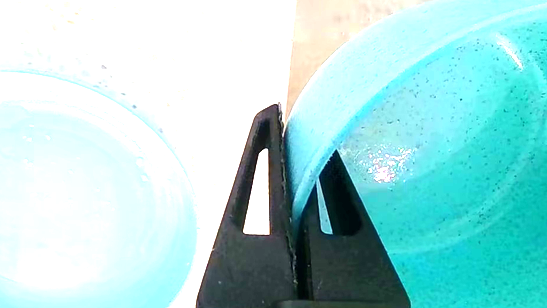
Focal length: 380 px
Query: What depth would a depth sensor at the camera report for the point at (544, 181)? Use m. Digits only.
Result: 0.143
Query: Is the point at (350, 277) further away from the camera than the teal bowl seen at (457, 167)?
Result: no
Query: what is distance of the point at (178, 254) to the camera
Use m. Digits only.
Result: 0.252
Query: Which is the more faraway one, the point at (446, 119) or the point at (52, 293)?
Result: point at (52, 293)
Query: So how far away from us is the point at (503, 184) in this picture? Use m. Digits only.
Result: 0.153
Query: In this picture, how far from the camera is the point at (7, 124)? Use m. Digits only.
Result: 0.216
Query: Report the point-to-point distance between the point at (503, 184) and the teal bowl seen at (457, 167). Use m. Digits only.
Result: 0.017
